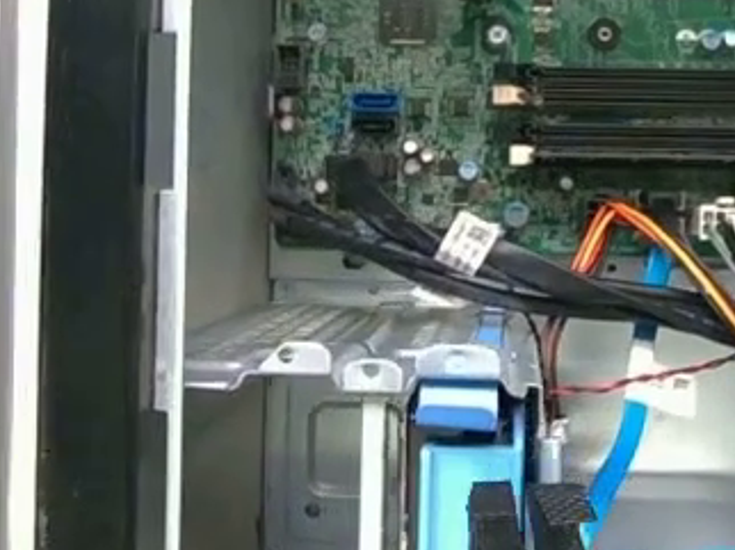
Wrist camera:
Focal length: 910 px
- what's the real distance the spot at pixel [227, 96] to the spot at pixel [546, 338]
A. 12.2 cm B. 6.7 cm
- A. 12.2 cm
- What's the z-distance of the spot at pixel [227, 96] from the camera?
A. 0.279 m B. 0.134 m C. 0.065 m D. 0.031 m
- A. 0.279 m
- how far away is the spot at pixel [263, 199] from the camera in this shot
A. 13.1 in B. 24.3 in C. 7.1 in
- A. 13.1 in
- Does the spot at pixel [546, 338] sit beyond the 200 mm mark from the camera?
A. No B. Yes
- B. Yes
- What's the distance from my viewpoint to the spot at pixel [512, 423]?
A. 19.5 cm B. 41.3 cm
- A. 19.5 cm
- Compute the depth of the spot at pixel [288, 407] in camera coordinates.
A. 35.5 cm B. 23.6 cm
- A. 35.5 cm
